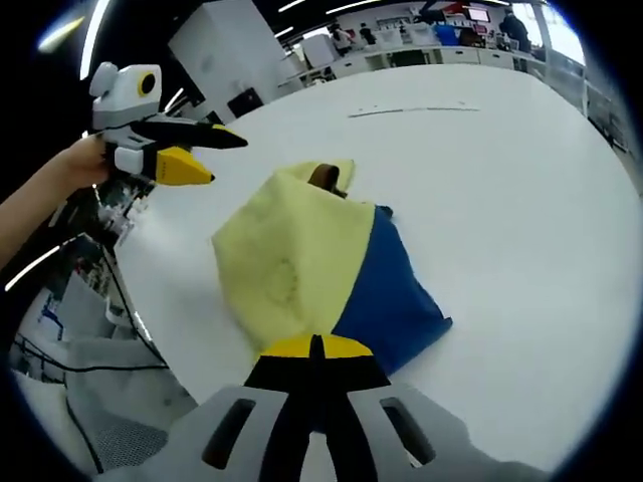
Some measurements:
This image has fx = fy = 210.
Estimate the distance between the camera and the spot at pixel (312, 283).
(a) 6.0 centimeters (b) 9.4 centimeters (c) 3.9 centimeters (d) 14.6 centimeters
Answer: (d)
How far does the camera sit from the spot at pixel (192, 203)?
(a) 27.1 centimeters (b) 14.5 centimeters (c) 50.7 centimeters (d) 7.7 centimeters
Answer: (c)
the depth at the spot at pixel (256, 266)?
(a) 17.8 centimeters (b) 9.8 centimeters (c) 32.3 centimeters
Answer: (a)
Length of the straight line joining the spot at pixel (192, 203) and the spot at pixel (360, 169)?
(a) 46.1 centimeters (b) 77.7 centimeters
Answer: (a)
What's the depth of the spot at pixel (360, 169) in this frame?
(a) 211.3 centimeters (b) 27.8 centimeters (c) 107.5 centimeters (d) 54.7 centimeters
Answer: (b)
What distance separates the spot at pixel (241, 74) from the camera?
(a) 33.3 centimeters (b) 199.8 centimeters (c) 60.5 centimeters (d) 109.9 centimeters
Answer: (b)
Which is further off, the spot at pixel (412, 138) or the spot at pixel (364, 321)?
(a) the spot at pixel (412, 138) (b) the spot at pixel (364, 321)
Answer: (a)
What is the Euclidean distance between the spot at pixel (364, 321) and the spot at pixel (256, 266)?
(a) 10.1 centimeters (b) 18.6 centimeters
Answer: (a)
